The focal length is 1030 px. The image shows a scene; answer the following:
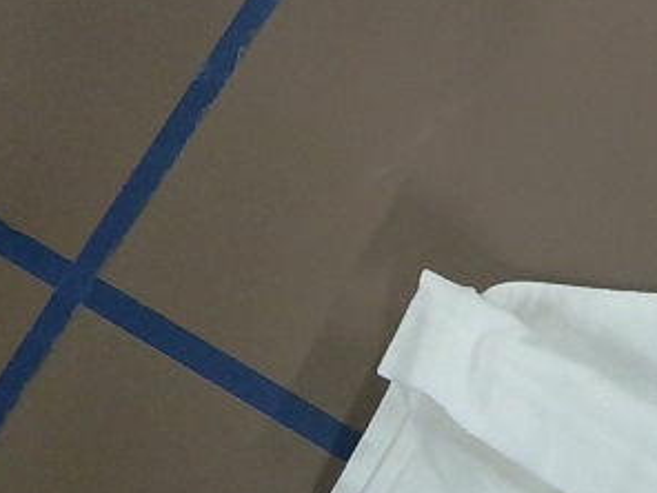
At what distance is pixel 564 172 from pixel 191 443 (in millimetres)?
149

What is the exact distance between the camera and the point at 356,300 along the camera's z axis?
1.123 feet

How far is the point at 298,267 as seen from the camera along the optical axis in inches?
13.59

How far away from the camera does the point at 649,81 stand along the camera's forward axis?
1.117 feet

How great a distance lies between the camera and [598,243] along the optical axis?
337 mm

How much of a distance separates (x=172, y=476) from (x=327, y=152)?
0.374ft

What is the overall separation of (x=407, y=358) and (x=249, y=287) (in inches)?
2.25

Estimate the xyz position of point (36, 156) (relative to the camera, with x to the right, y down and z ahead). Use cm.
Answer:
(-9.6, -3.0, 35.7)

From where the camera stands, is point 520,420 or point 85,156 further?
point 85,156

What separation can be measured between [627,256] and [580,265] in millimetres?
16

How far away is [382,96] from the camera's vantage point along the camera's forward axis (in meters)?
0.35

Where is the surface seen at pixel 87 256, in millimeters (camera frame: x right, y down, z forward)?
(-77, 3, 352)

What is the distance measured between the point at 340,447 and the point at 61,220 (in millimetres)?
117

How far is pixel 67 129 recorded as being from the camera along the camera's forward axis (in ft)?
1.17

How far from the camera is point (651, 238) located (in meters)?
0.34

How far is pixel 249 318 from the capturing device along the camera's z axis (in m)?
0.34

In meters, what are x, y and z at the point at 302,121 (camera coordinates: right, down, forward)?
(-0.009, -0.042, 0.350)

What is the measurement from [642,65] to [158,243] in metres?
0.17

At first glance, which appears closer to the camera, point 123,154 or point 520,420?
point 520,420

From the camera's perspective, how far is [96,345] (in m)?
0.35
